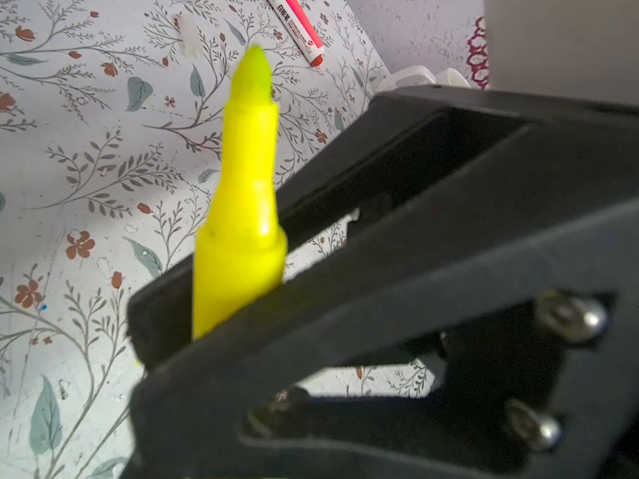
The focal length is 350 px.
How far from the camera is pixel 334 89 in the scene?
1.471 feet

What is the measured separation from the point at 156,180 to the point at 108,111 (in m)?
0.057

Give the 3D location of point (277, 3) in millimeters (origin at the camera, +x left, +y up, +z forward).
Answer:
(50, 263, 400)

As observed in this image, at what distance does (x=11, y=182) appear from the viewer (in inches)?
6.52

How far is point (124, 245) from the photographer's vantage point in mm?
206

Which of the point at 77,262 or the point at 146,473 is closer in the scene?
the point at 146,473

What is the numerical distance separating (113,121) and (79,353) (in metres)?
0.145

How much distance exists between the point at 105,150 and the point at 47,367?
0.128m

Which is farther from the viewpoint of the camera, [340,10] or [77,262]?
[340,10]

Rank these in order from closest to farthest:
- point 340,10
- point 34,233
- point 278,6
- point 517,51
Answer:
point 517,51 < point 34,233 < point 278,6 < point 340,10

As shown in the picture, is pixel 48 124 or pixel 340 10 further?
pixel 340 10

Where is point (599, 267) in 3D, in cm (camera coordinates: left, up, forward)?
(-3.5, -0.3, 5.6)

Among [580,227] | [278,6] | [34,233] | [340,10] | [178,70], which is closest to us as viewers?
[580,227]

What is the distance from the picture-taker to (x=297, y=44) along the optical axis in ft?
1.369

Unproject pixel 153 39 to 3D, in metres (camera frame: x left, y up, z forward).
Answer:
(0.139, 0.158, 0.265)

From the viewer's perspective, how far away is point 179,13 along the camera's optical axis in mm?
295

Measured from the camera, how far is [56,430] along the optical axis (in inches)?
6.26

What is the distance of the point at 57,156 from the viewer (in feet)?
0.615

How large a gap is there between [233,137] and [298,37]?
0.420m

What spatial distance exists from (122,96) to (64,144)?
0.060m

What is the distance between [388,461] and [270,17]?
43.9 centimetres

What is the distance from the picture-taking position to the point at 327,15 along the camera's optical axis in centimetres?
50.2

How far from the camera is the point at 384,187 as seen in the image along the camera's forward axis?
8.4cm
